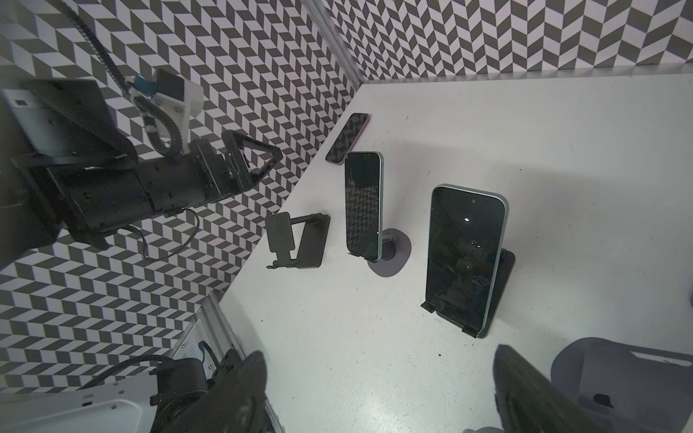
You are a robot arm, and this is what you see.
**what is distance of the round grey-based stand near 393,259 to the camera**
about 41.7 cm

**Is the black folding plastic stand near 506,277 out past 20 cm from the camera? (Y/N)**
Y

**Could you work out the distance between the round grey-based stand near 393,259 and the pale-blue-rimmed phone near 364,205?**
about 11.5 cm

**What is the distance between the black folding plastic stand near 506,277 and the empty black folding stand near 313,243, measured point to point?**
about 36.2 cm

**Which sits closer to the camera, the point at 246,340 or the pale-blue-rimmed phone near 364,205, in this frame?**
the pale-blue-rimmed phone near 364,205

